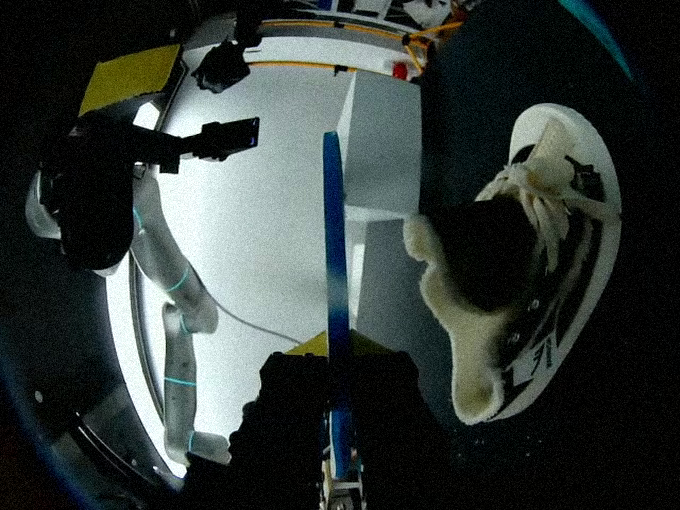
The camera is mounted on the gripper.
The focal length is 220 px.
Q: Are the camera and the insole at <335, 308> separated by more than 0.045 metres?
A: Yes.
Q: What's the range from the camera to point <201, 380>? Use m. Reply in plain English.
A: Roughly 1.42 metres.
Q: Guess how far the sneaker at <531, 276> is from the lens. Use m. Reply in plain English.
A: About 0.07 metres.
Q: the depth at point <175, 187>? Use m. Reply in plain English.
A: Estimated at 1.40 metres.
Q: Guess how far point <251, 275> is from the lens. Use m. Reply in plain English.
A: Point <251, 275> sits about 1.49 metres away.
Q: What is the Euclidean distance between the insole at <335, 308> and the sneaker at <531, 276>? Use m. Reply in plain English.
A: They're about 0.09 metres apart.
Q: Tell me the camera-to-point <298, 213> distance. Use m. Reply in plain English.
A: Its depth is about 1.54 metres.
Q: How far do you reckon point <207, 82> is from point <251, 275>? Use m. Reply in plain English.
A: Best guess: 1.40 metres.
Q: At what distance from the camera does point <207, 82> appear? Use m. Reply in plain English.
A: It's roughly 0.94 metres from the lens.
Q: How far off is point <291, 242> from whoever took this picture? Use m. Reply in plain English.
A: Close to 1.53 metres.
